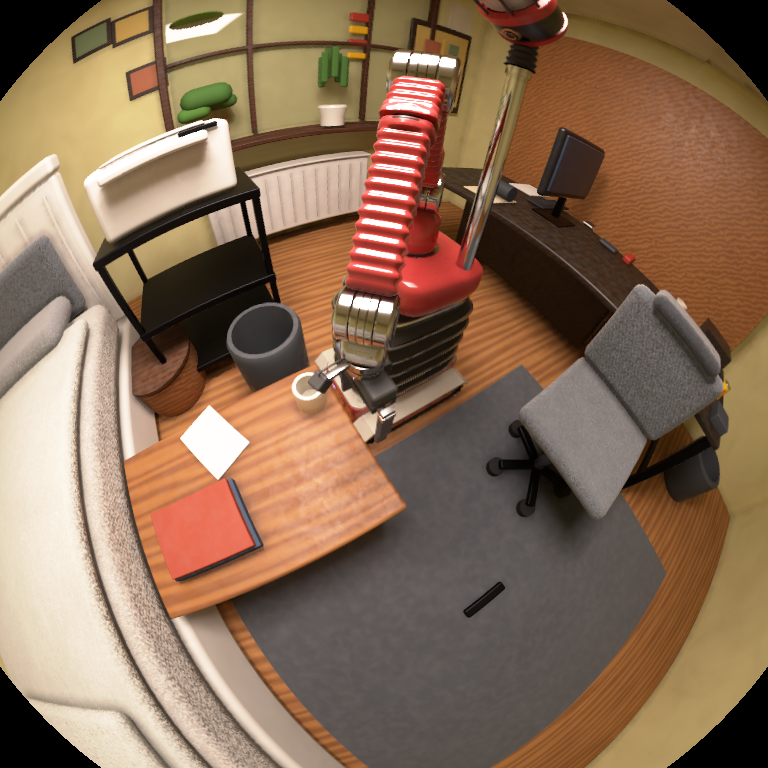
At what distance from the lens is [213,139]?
0.60 m

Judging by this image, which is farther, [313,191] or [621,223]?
[313,191]

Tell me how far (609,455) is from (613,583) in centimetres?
96.4

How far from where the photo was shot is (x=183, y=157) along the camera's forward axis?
582mm

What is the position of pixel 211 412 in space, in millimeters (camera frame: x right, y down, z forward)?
(-583, 96, 848)

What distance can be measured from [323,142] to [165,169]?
5.732ft

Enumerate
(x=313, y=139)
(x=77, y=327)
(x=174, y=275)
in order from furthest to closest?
(x=313, y=139) → (x=174, y=275) → (x=77, y=327)

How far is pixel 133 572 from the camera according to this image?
1.650 ft

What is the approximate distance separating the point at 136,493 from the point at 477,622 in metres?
1.43

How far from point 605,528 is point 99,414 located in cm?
245.3

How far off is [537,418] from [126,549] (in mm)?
1417

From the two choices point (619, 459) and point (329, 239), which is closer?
point (619, 459)

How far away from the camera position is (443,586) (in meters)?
0.99

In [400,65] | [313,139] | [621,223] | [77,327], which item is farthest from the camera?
[313,139]

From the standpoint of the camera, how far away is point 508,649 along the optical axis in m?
0.81

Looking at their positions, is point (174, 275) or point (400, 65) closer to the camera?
point (400, 65)

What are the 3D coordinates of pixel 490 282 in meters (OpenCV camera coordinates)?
(0.857, -0.817, 2.108)

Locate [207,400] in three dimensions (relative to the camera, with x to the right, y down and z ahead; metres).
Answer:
(-0.968, 0.091, 1.372)

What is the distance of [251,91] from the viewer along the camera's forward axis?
1.07m

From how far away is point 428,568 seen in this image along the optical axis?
3.392 feet

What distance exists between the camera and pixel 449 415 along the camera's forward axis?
1.43 metres

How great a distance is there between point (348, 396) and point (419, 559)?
0.77 m

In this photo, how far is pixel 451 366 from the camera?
4.598ft
